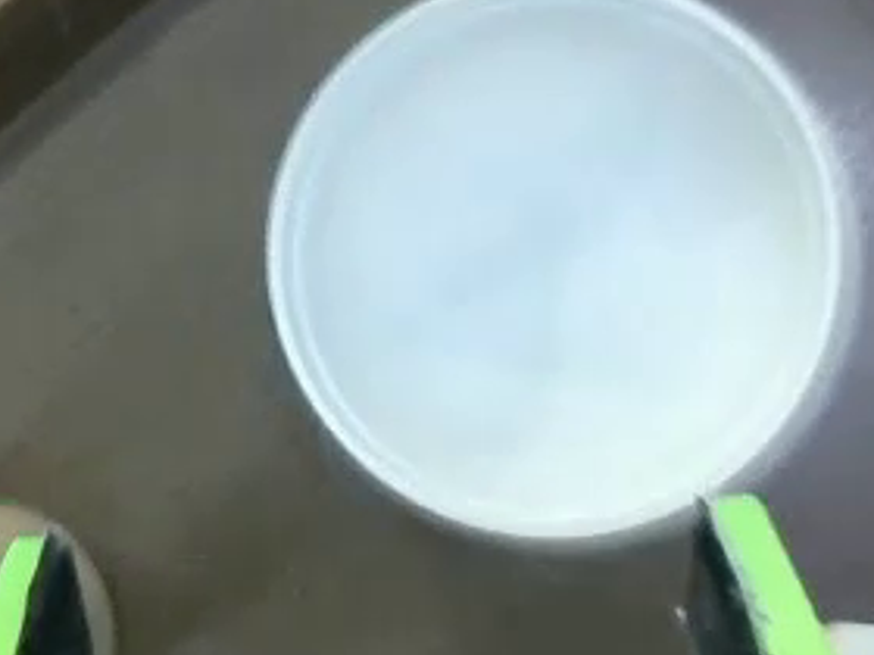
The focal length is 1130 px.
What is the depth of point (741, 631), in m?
0.113
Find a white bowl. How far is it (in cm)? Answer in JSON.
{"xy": [563, 251], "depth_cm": 25.8}
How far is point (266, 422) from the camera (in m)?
0.278
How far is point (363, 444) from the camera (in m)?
0.222
